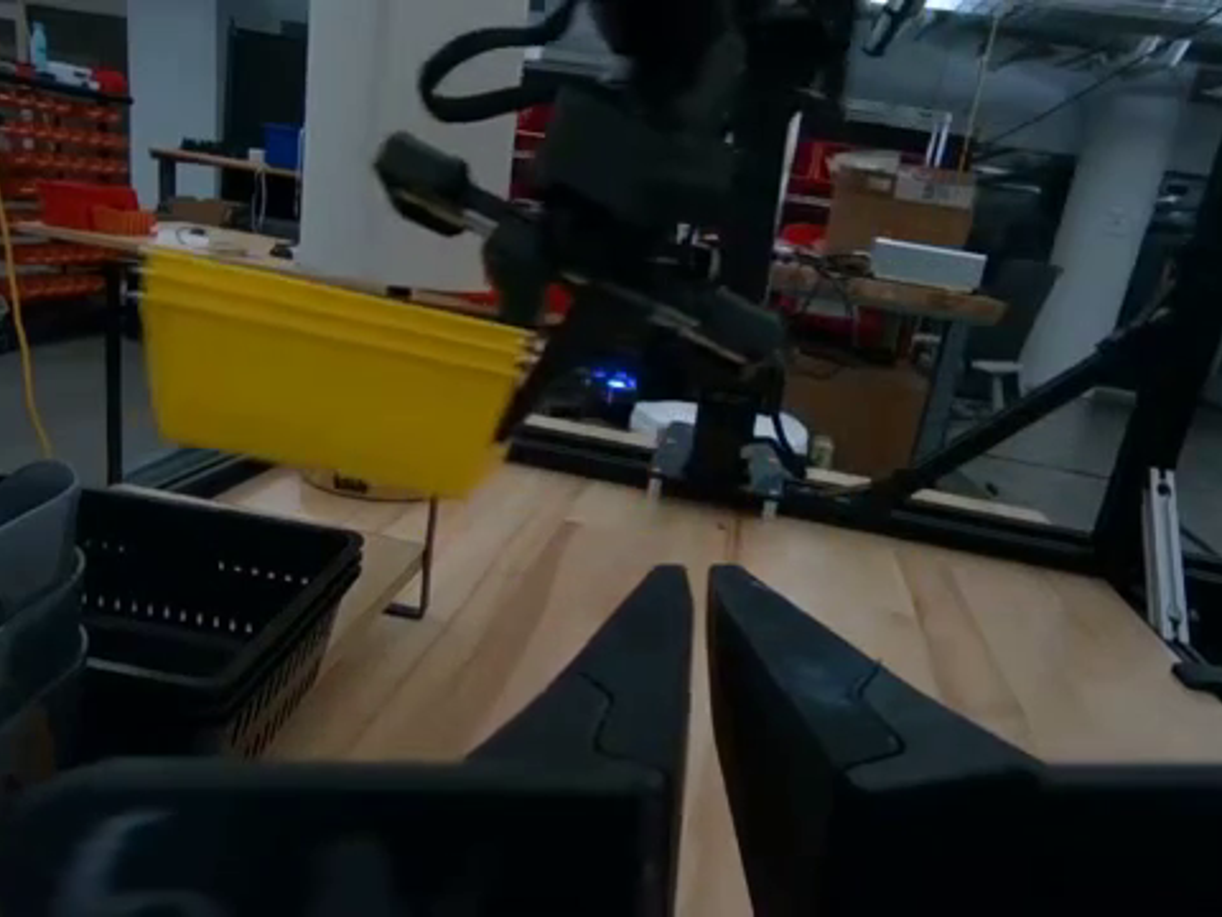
the yellow basket overall length - 138 millimeters
camera depth of the yellow basket - 322 millimeters
width of the yellow basket in scene - 73 millimeters
